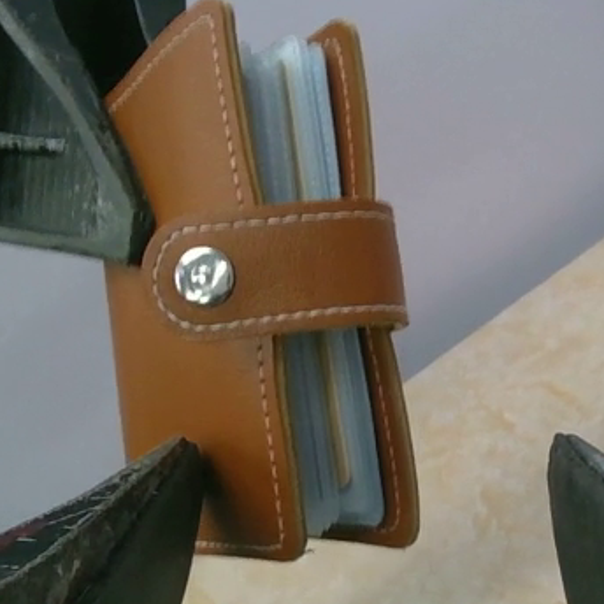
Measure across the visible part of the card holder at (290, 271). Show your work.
True size ≈ 10.1 cm
Edge pixels: (223, 2), (285, 558)
Apparent size = √((285 − 223)² + (558 − 2)²) = 559 px
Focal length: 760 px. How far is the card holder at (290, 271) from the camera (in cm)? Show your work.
Depth = focal length × true size / apparent size = 760 × 10.1 / 559 = 13.7 cm
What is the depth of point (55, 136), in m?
0.173
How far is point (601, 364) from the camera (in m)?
0.648
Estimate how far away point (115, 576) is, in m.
0.099
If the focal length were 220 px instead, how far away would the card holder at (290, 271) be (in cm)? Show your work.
Depth = focal length × true size / apparent size = 220 × 10.1 / 559 = 4.0 cm
